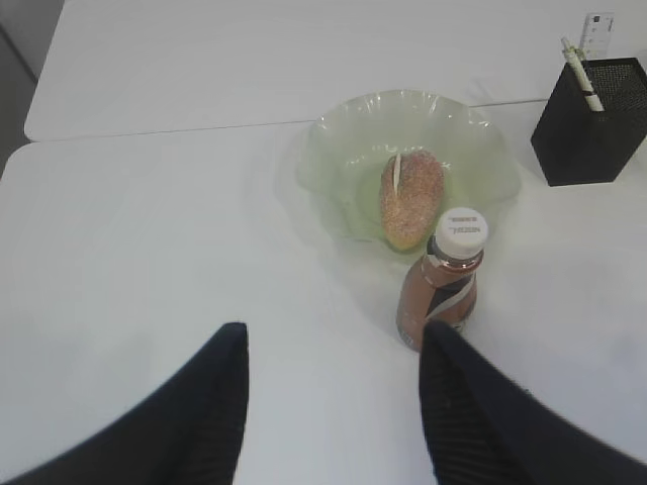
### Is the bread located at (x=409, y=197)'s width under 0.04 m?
No.

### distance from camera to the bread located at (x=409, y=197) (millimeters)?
Approximately 465 mm.

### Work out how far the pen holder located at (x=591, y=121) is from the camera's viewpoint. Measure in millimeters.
Approximately 464 mm.

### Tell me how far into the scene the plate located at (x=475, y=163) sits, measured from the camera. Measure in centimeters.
Approximately 52.9 cm.

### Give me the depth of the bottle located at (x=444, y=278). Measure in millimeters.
Approximately 343 mm.

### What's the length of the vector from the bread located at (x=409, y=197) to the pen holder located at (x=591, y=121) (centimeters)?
Approximately 18.1 cm.

